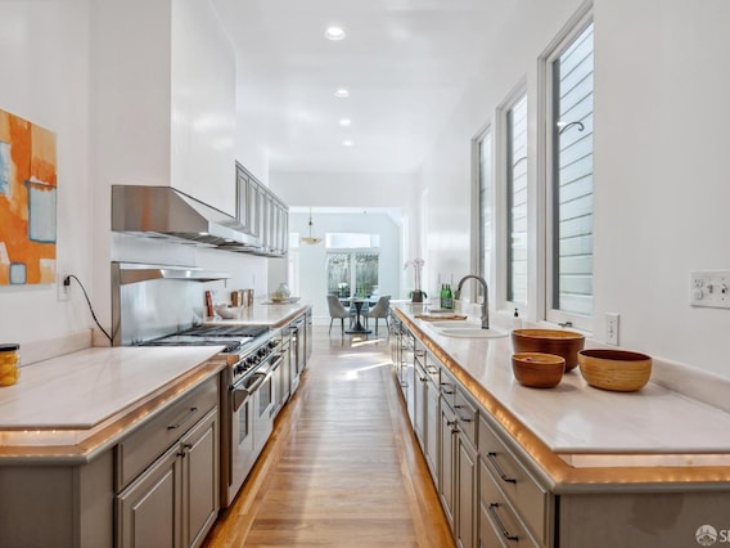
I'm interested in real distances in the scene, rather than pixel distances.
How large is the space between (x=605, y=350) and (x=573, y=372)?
171 mm

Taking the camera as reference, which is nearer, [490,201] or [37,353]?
[37,353]

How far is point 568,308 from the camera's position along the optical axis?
93.1 inches

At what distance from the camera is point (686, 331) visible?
136 centimetres

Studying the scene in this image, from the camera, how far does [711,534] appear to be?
0.97 metres

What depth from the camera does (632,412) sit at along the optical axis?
1218mm

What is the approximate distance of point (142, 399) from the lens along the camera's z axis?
1470mm

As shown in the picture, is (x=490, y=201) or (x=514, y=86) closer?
(x=514, y=86)

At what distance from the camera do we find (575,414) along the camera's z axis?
1.20 m

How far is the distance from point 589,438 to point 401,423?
295cm

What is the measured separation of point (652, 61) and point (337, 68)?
296 centimetres

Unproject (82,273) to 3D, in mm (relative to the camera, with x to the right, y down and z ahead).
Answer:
(-1444, -3, 2301)

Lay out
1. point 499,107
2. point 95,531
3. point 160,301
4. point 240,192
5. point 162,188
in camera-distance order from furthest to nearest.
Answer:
point 240,192 > point 499,107 > point 160,301 > point 162,188 > point 95,531

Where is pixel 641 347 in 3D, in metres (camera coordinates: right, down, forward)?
(0.99, 0.27, 1.58)

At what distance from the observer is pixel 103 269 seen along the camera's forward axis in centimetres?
238

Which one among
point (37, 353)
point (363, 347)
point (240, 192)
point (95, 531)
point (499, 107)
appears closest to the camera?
point (95, 531)

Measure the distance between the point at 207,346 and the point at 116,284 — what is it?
1.92 feet

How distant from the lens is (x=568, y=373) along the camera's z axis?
1706 millimetres

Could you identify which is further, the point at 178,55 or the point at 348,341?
the point at 348,341

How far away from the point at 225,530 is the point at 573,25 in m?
3.06

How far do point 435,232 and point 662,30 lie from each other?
15.7 ft

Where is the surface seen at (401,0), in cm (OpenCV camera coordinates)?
(24, -179, 292)

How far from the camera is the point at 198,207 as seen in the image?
2673 millimetres
